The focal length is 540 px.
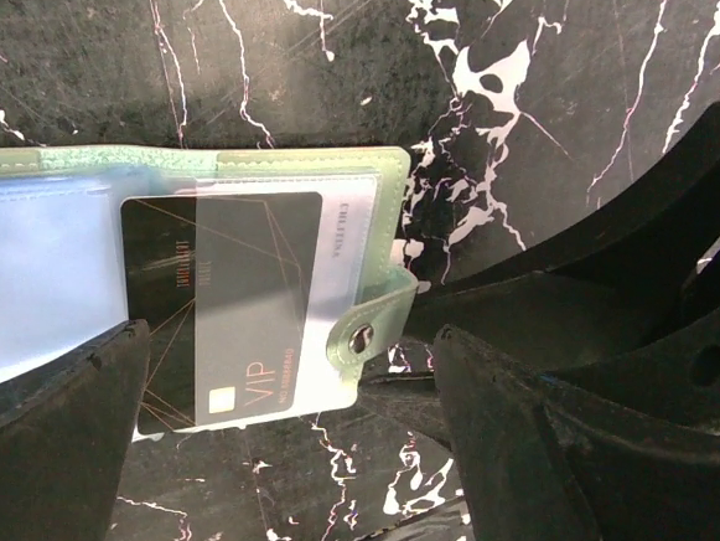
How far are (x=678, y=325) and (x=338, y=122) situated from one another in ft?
0.351

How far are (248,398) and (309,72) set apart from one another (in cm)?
10.7

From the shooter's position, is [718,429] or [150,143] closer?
[718,429]

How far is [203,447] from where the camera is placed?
0.665 feet

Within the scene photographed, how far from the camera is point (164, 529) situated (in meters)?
0.220

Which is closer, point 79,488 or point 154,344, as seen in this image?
point 79,488

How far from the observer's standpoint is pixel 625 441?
0.075 meters

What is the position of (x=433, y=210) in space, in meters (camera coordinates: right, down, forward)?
(0.024, -0.021, 0.189)

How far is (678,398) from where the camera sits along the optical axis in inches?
3.96

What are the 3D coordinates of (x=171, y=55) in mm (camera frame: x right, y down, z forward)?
(-45, -52, 124)

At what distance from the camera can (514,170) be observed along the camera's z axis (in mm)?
196

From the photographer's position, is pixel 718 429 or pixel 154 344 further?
pixel 154 344

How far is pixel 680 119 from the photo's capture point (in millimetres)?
220

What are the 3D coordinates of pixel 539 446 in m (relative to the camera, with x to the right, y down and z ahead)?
(0.029, 0.029, 0.091)

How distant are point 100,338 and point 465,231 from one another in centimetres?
13.1

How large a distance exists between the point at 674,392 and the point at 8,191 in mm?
143

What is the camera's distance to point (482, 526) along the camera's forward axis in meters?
0.118

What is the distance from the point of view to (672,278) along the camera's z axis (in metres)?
0.150

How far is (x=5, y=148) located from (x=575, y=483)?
134mm

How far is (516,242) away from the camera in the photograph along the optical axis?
0.712ft

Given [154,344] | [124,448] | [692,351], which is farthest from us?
[154,344]

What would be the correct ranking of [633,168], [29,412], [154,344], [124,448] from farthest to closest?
[633,168] → [154,344] → [124,448] → [29,412]

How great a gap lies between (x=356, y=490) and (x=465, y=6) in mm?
219
